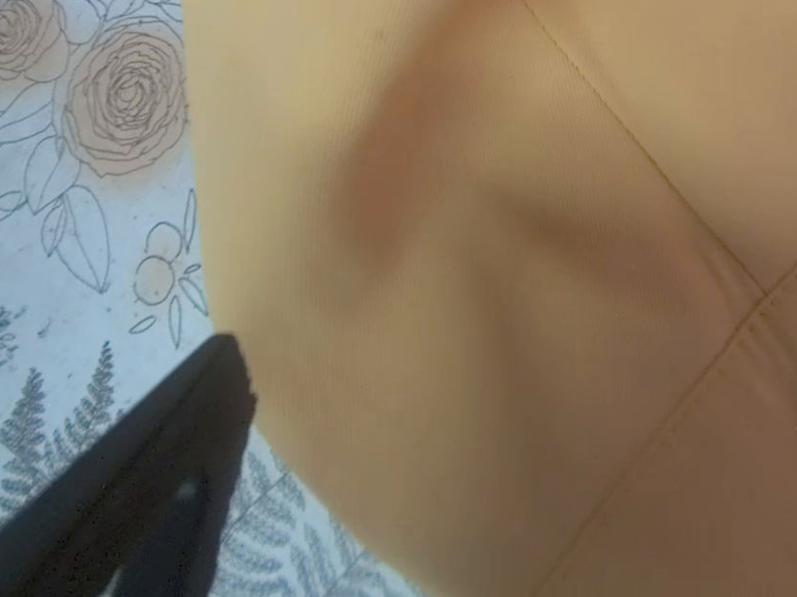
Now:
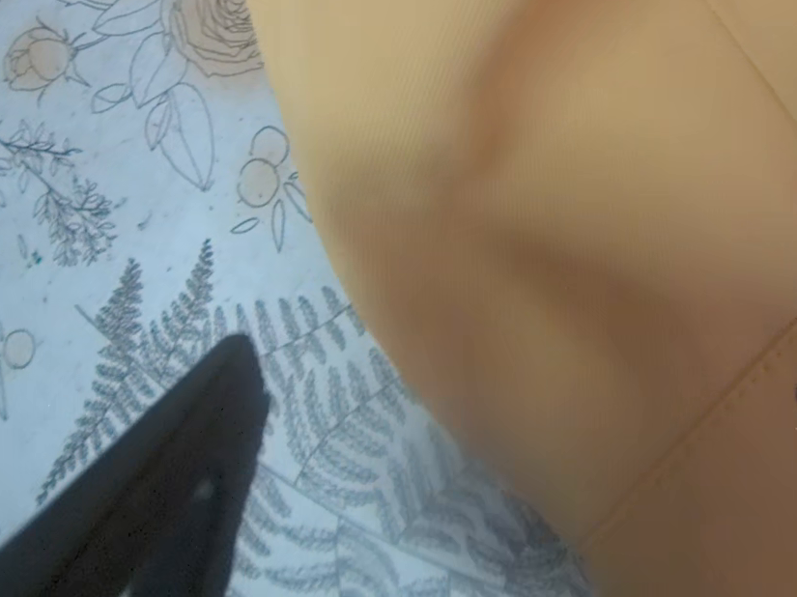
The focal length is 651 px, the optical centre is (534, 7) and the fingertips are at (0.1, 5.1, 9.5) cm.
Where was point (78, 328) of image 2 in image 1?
out of view
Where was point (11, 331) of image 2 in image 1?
out of view
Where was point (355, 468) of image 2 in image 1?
[260, 559]
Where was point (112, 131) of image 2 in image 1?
[9, 240]
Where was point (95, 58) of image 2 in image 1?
out of view
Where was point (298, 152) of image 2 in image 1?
[201, 226]
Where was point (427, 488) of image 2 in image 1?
[329, 573]
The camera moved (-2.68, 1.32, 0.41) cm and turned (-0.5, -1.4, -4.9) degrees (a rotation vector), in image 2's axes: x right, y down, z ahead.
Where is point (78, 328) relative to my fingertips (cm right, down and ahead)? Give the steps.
Match in image 1: out of view, so can't triangulate
Depth ≈ 15.3 cm
Right of the camera ≈ -10.7 cm
Down from the camera ≈ 7.1 cm
From the fingertips = (right, down, depth) − fingertips = (-10.7, 7.1, 15.3) − (0.1, 5.1, 9.5) = (-10.8, 2.0, 5.8) cm
Would closing now pinch that exact spot? no
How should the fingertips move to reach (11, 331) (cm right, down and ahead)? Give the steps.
Match in image 1: out of view, so can't triangulate
Depth ≈ 15.6 cm
Right of the camera ≈ -12.6 cm
Down from the camera ≈ 7.3 cm
From the fingertips = (right, down, depth) − fingertips = (-12.6, 7.3, 15.6) − (0.1, 5.1, 9.5) = (-12.7, 2.2, 6.1) cm
Would closing now pinch that exact spot? no
